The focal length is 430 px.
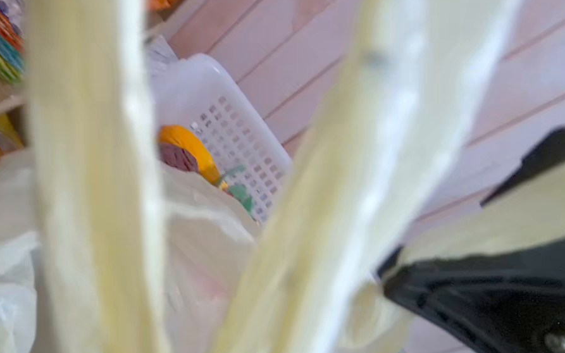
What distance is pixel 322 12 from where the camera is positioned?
0.680 metres

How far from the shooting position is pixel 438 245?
6.31 inches

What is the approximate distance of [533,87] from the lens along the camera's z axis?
67.0 cm

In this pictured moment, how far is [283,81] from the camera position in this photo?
2.373 ft

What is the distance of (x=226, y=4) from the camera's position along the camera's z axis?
69.8cm

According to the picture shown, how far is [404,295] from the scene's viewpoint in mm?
163

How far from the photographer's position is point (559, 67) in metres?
0.658

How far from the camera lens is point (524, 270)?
157mm
